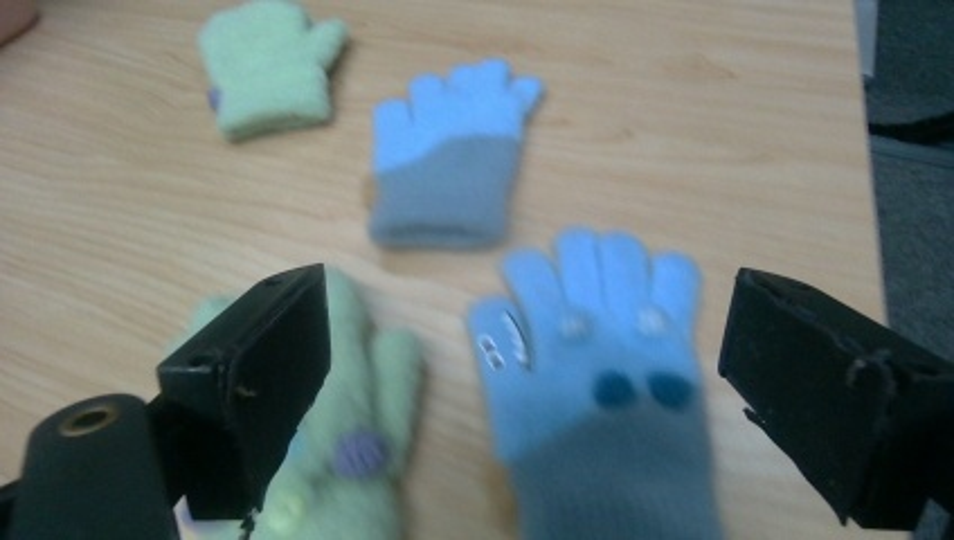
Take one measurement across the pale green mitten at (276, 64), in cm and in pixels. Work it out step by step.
Actual span ≈ 7.3 cm
Endpoints: (209, 77), (338, 53)
Apparent span = √((338 − 209)² + (77 − 53)²) = 131 px
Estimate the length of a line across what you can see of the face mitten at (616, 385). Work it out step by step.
Actual span ≈ 7.2 cm
Endpoints: (486, 396), (701, 378)
Apparent span = √((701 − 486)² + (396 − 378)²) = 216 px
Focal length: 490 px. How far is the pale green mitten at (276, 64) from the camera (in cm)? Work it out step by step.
Distance = focal length × actual span / apparent span = 490 × 7.3 / 131 = 27.3 cm
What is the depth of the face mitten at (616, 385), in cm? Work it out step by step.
Distance = focal length × actual span / apparent span = 490 × 7.2 / 216 = 16.3 cm
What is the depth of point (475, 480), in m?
0.159
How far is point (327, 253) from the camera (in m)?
0.217
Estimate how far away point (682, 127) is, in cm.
24.7
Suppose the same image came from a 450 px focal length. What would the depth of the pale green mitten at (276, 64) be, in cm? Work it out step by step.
Distance = focal length × actual span / apparent span = 450 × 7.3 / 131 = 25.1 cm
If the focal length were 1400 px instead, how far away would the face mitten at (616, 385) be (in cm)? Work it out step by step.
Distance = focal length × actual span / apparent span = 1400 × 7.2 / 216 = 46.7 cm
